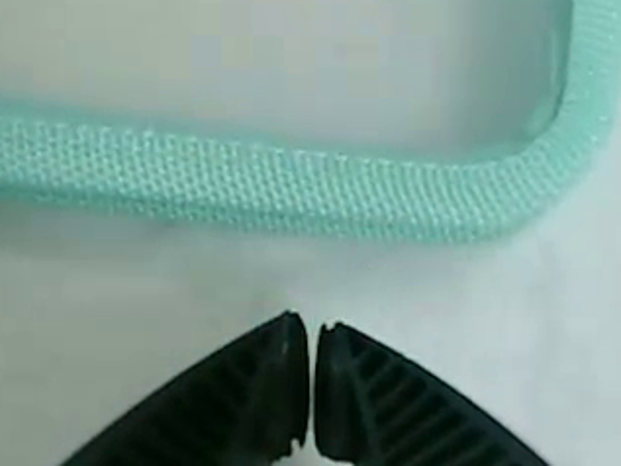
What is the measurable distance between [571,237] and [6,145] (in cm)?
10.2

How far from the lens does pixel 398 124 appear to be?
0.161 metres

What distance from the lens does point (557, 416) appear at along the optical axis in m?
0.159

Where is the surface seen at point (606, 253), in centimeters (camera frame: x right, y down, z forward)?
(5.6, 0.4, 16.3)

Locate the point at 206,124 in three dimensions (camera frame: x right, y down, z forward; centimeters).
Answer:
(-1.9, -2.0, 16.5)

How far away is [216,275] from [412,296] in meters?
0.036

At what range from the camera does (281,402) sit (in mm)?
122

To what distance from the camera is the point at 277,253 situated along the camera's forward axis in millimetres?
162

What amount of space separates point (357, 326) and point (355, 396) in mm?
44

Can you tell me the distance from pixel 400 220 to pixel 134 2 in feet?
0.212

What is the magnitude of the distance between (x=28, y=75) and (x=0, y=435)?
64mm

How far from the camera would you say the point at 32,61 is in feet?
0.543

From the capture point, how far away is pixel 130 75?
0.165 metres

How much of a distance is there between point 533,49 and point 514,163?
25mm

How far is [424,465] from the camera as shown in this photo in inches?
4.00

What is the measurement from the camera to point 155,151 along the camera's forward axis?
6.01 inches

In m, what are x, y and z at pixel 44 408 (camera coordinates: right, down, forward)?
(-0.046, 0.031, 0.158)

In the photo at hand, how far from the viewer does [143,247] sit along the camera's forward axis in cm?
16.2
